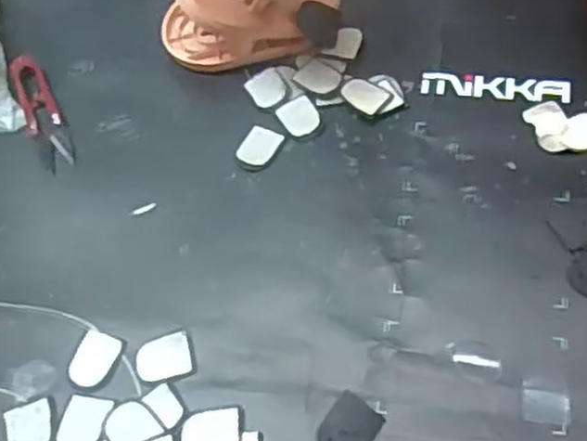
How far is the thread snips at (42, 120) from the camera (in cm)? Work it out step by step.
Opposite edges: (12, 60), (55, 172)
True size ≈ 8.2 cm
Size in pixels = √((55 - 12)² + (172 - 60)²) = 120 px
Focal length ≈ 740 px
Depth = focal length · true size / size in pixels = 740 · 8.2 / 120 = 50.6 cm
